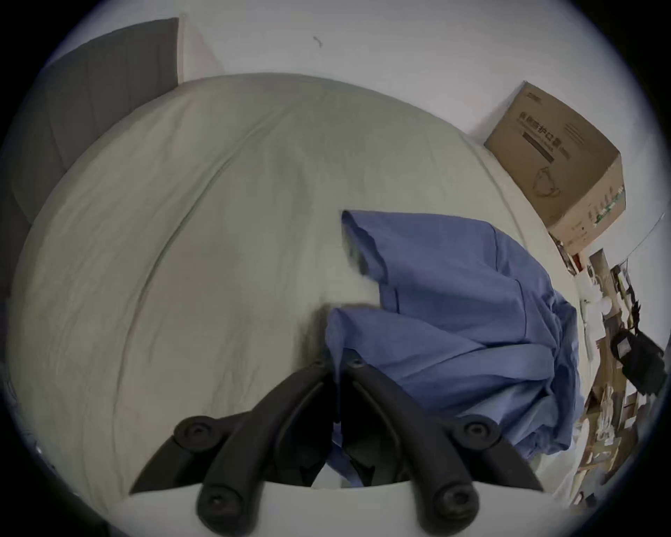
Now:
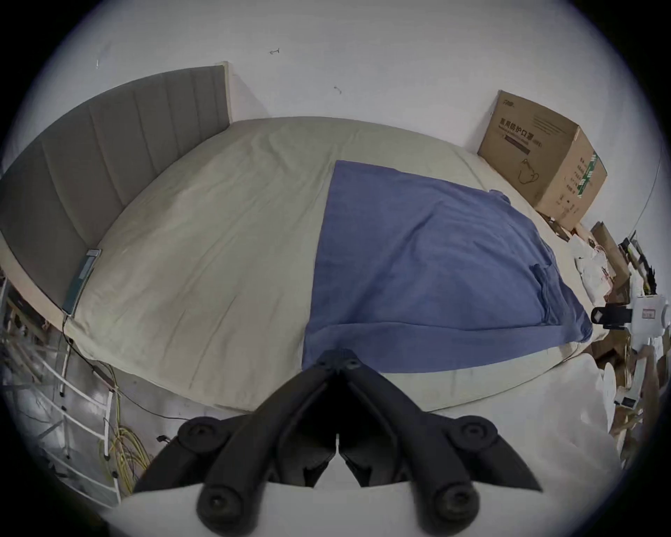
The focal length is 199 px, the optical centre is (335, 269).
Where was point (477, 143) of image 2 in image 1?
[487, 132]
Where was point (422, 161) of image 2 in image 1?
[422, 143]
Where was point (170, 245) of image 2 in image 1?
out of view
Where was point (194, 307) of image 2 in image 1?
out of view
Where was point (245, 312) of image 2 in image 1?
out of view
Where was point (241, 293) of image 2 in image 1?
out of view
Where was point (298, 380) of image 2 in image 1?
on the gripper
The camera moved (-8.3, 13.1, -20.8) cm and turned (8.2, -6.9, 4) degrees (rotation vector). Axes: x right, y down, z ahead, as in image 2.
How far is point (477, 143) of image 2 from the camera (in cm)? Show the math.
Match in image 1: (487, 132)
Lens distortion: too large to triangulate
Estimated depth ≈ 88.4 cm
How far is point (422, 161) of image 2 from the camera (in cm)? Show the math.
Match in image 1: (422, 143)
Lens distortion: too large to triangulate
Estimated depth ≈ 54.7 cm
